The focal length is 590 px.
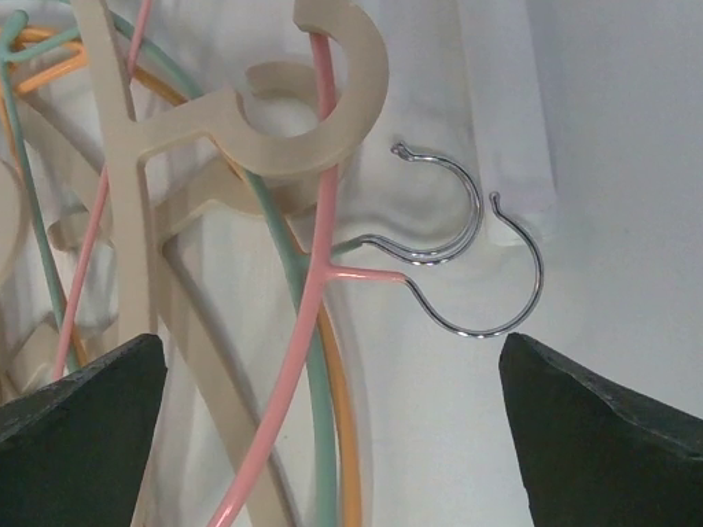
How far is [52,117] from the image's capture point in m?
0.308

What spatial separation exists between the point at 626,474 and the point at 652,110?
0.220 metres

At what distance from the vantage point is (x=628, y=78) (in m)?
0.265

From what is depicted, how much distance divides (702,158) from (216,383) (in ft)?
0.762

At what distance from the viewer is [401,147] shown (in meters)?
0.273

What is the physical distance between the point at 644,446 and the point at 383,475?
185 mm

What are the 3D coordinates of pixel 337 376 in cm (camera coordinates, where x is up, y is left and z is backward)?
(-4.7, 0.6, -24.5)

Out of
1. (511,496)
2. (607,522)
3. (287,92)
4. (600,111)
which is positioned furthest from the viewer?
(287,92)

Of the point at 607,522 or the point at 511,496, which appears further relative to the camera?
the point at 511,496

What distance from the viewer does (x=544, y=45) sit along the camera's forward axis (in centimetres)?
27.4

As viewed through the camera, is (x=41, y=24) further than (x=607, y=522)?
Yes

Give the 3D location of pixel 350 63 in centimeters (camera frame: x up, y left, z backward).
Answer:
(7.7, 0.1, -23.0)

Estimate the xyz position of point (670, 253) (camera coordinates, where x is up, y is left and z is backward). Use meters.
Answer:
(0.004, -0.133, -0.249)

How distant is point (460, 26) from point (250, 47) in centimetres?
10.4

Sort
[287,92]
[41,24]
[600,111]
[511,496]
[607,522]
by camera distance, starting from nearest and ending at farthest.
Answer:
[607,522] < [511,496] < [600,111] < [287,92] < [41,24]

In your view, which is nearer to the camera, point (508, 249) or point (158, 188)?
point (508, 249)

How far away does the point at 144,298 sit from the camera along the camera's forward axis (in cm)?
24.2

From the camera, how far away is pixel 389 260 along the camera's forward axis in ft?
0.880

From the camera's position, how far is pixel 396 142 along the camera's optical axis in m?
0.277

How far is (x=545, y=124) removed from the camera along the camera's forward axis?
0.267m

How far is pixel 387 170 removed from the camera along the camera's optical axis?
0.905 ft

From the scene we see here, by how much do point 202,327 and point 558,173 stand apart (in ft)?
0.569

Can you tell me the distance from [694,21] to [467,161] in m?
0.116
